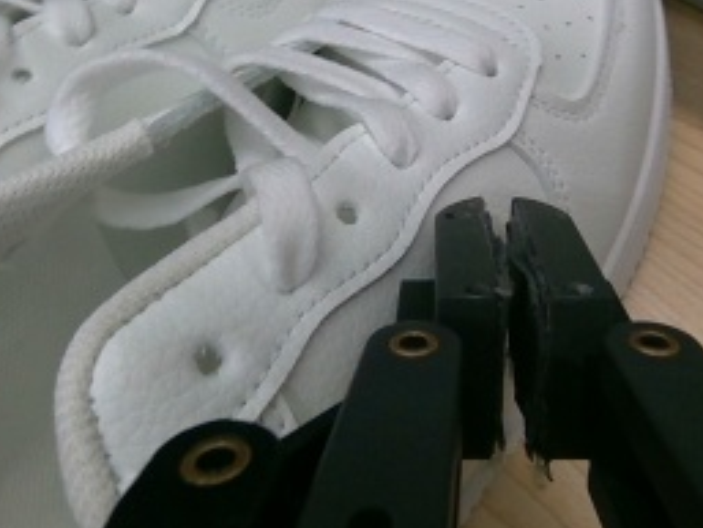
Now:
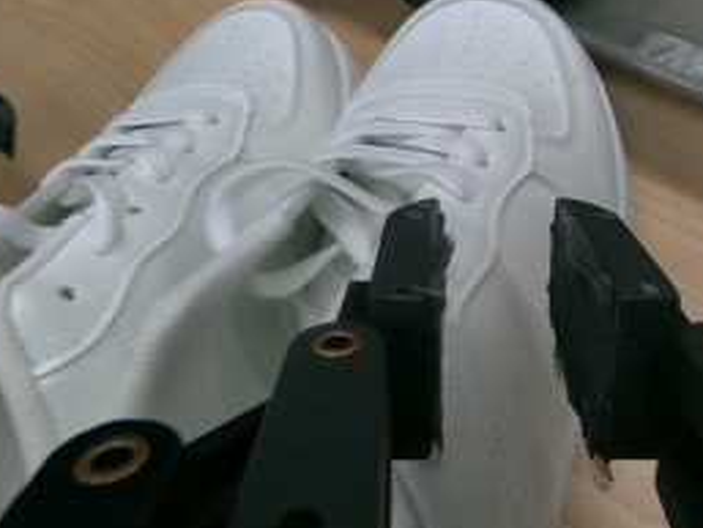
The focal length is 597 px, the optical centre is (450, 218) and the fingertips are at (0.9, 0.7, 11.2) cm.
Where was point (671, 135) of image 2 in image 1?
out of view
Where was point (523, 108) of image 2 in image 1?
[534, 50]
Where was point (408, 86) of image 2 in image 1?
out of view
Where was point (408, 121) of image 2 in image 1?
[377, 34]
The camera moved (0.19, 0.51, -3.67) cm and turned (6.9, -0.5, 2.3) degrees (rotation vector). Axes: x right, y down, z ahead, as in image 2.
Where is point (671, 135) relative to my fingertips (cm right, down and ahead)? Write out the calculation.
In image 1: out of view, so can't triangulate
Depth ≈ 23.6 cm
Right of the camera = (x − centre x) × depth ÷ focal length = (671 − 450) × 23.6 ÷ 597 = 8.7 cm
Down from the camera = (y − centre y) × depth ÷ focal length = (135 − 218) × 23.6 ÷ 597 = -3.3 cm
From the fingertips = (right, down, depth) − fingertips = (8.7, -3.3, 23.6) − (0.9, 0.7, 11.2) = (7.8, -4.0, 12.4) cm
Between the fingers? no
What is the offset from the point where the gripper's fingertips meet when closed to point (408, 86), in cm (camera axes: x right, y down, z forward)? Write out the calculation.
In image 1: out of view, so can't triangulate
Depth ≈ 18.6 cm
Right of the camera = (x − centre x) × depth ÷ focal length = (408 − 450) × 18.6 ÷ 597 = -1.3 cm
Down from the camera = (y − centre y) × depth ÷ focal length = (86 − 218) × 18.6 ÷ 597 = -4.1 cm
From the fingertips = (right, down, depth) − fingertips = (-1.3, -4.1, 18.6) − (0.9, 0.7, 11.2) = (-2.2, -4.8, 7.4) cm
Between the fingers? no
